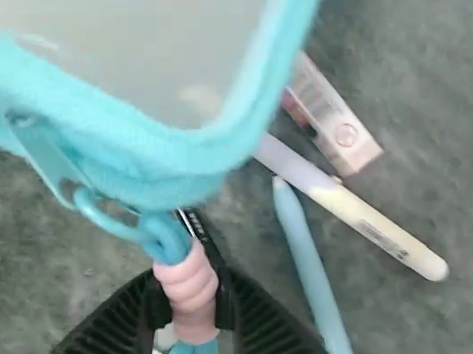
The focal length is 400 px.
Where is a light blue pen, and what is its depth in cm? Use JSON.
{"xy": [318, 291], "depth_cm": 18.3}
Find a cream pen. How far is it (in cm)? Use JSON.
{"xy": [274, 154], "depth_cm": 18.2}
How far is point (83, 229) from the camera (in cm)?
18.2
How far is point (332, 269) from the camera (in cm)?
18.6
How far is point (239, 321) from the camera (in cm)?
10.8
